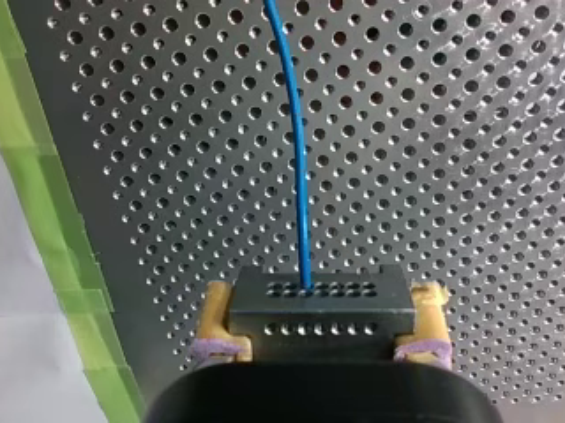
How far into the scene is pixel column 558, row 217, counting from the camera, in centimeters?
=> Roughly 38.0cm from the viewpoint.
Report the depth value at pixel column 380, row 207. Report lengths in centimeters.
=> Roughly 38.7cm.
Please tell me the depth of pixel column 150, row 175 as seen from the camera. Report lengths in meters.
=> 0.384m.
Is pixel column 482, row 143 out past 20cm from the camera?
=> yes
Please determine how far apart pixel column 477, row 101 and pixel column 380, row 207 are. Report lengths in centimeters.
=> It comes to 9.9cm.
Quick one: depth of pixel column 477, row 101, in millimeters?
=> Its depth is about 340mm.
